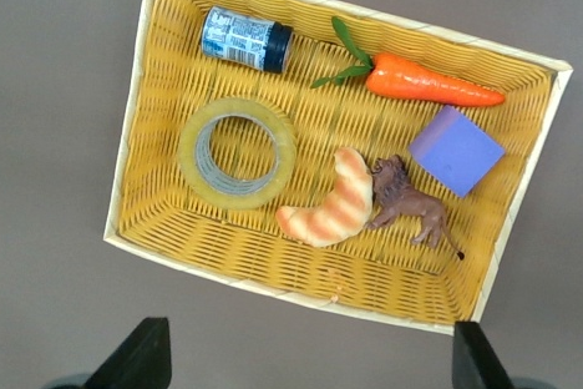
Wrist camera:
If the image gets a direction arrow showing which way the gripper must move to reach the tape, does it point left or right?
left

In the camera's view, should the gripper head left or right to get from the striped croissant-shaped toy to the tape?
left

